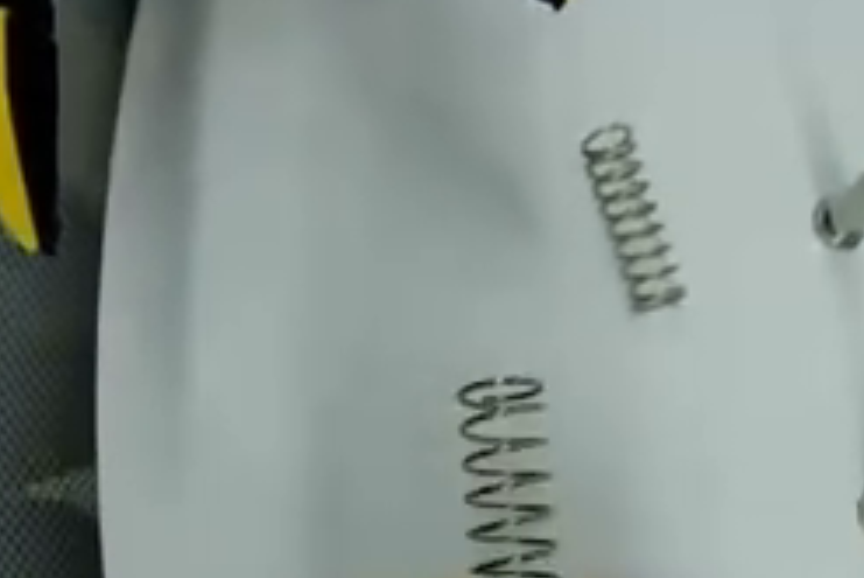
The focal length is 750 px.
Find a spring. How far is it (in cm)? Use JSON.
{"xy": [610, 152], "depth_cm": 21.2}
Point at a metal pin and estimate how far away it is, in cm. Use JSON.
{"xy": [841, 215], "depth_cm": 19.5}
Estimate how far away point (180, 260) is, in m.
0.212
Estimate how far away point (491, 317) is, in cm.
20.4
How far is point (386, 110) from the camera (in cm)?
22.2
